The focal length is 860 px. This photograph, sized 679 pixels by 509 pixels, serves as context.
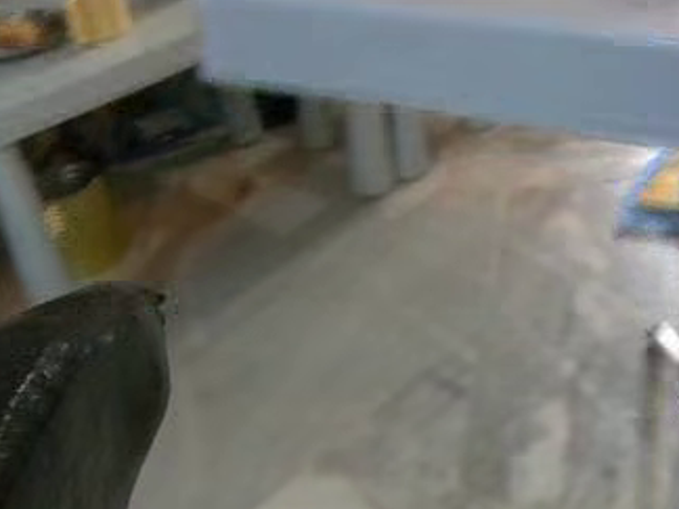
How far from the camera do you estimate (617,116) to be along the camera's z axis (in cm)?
29.6

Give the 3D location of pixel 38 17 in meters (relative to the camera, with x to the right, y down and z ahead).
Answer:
(-0.421, -0.332, 1.236)

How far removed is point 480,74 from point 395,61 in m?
0.036

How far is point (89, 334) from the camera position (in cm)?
8.0

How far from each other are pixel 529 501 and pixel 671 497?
0.559ft

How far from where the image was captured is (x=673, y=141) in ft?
0.943

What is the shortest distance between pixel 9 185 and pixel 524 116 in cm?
90.1

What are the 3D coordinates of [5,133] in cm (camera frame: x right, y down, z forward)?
(-39.8, -14.5, 105.0)

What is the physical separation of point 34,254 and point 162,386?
1.103 meters

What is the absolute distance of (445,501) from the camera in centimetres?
104.5

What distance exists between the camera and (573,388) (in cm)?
116.7

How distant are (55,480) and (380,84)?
290 mm

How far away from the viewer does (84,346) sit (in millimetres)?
78

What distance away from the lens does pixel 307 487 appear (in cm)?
109.2

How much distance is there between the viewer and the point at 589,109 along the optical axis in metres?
0.301

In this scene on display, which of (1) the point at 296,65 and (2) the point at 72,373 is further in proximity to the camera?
(1) the point at 296,65

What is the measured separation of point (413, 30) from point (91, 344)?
0.270m

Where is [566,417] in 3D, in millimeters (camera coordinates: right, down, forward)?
(304, 219, 1127)

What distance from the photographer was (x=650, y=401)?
1130 millimetres
